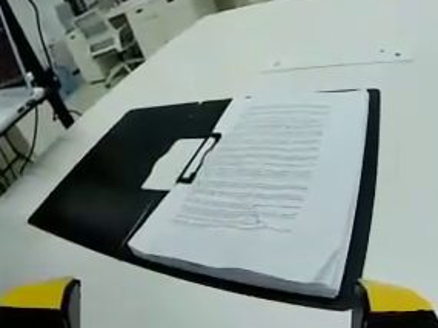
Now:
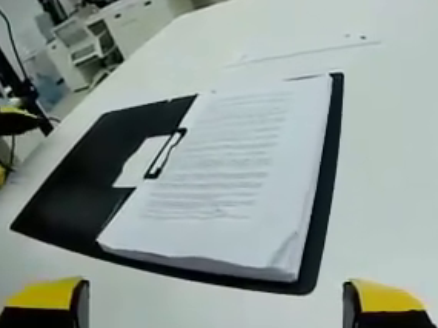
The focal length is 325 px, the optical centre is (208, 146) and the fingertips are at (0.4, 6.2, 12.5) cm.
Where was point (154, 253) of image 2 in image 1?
[190, 261]
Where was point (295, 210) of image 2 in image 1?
[338, 226]
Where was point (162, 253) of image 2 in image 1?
[199, 262]
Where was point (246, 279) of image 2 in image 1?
[288, 293]
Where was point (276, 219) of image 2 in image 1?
[319, 235]
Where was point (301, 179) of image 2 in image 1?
[343, 195]
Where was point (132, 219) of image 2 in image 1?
[166, 224]
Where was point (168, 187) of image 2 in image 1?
[203, 193]
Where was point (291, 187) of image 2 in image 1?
[332, 202]
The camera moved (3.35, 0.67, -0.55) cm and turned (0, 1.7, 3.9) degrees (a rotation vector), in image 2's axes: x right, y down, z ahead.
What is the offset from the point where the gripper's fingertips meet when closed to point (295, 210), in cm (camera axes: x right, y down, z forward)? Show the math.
In image 1: (338, 226)
Lens distortion: too large to triangulate
Depth ≈ 26.6 cm
Right of the camera ≈ 7.4 cm
Down from the camera ≈ 5.4 cm
From the fingertips = (right, down, depth) − fingertips = (7.4, 5.4, 26.6) − (0.4, 6.2, 12.5) = (7.0, -0.8, 14.1) cm
Would the fingertips close on that exact spot? no
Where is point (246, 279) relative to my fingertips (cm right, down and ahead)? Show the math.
In image 1: (288, 293)
Lens distortion: too large to triangulate
Depth ≈ 24.6 cm
Right of the camera ≈ 3.0 cm
Down from the camera ≈ 10.8 cm
From the fingertips = (right, down, depth) − fingertips = (3.0, 10.8, 24.6) − (0.4, 6.2, 12.5) = (2.6, 4.6, 12.1) cm
Would the fingertips close on that exact spot? no
